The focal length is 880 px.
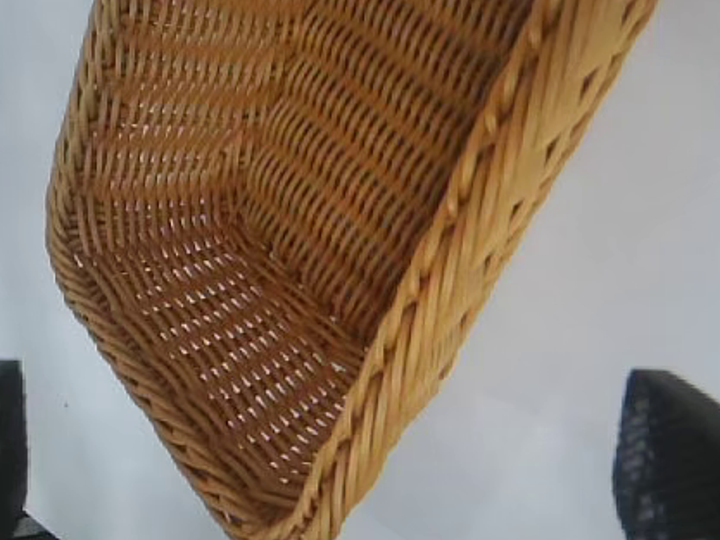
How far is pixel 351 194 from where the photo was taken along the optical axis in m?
0.342

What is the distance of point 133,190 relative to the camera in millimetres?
358

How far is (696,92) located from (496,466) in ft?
0.464

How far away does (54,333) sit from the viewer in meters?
0.538

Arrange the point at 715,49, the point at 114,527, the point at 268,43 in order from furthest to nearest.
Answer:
the point at 114,527
the point at 268,43
the point at 715,49

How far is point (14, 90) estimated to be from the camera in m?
0.537

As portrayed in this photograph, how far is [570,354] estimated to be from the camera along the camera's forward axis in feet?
0.952

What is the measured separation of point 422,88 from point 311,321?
10.2cm

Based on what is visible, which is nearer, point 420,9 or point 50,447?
point 420,9

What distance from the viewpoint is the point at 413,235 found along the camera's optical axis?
12.77 inches

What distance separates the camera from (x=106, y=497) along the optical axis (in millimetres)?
514

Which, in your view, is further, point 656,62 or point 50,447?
point 50,447

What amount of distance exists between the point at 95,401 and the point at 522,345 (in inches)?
11.72

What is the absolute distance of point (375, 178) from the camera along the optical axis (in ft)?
1.093

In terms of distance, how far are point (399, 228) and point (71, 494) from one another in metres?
0.321

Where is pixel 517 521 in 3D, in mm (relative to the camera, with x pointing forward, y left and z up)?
(312, -53, -85)

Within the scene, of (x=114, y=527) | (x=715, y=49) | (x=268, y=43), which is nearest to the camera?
(x=715, y=49)

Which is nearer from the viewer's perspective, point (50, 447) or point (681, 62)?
point (681, 62)

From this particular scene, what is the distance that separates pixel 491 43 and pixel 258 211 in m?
0.134

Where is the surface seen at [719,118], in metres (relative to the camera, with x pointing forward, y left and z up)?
(0.250, -0.100, 0.043)

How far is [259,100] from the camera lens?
36.7cm

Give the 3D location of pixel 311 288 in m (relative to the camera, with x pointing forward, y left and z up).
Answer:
(0.361, 0.020, -0.008)

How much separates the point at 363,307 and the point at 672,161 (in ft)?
0.428
